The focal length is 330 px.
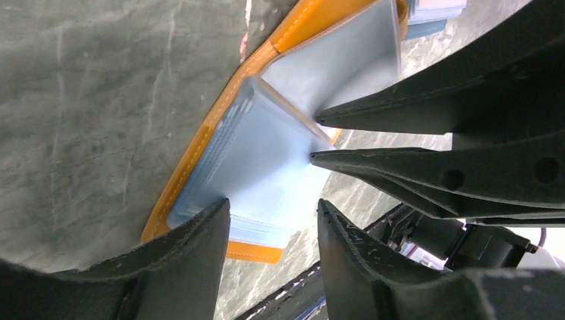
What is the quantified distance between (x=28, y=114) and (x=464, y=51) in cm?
15.3

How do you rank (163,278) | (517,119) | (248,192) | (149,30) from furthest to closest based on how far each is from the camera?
(248,192) → (517,119) → (149,30) → (163,278)

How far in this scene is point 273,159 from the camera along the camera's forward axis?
164mm

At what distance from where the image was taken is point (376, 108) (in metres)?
0.157

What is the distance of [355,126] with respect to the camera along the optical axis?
18.4cm

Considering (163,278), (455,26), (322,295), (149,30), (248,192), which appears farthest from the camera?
(322,295)

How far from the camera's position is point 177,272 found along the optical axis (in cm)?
8.0

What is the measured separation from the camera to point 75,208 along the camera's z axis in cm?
11.2

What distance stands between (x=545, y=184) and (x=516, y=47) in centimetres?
4.9

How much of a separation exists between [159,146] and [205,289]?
56 mm

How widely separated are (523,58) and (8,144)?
16.1 centimetres

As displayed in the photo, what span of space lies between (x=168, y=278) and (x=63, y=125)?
0.199ft

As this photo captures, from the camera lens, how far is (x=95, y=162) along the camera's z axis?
0.111 meters

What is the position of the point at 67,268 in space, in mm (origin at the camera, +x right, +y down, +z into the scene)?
(-80, 40, 119)

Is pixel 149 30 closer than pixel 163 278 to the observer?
No

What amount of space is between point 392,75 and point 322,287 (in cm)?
22.9

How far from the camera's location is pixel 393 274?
0.067 meters

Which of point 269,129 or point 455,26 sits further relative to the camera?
point 455,26

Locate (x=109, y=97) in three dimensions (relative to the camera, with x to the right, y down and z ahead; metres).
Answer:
(-0.056, -0.020, 0.105)

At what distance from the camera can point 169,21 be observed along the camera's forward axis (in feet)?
0.358

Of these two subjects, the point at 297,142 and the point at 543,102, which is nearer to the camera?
the point at 543,102

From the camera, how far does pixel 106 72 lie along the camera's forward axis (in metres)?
0.102

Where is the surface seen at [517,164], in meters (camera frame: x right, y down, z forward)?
(0.075, 0.001, 0.102)
